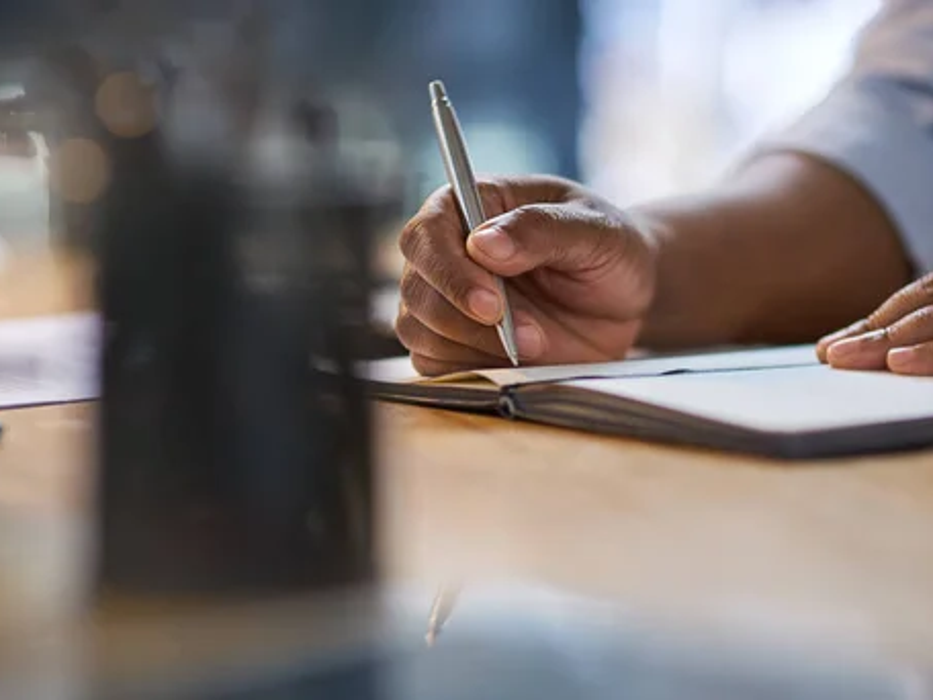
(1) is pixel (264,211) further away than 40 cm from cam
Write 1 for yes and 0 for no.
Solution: 1
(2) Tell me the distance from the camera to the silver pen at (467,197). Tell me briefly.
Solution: The depth is 85.2 cm.
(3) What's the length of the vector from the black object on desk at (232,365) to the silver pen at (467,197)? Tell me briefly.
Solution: The distance is about 33.7 cm.
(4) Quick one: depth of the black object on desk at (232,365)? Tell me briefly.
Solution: Depth: 52.6 cm.
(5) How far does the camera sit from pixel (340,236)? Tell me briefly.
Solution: I'd estimate 52.5 cm.
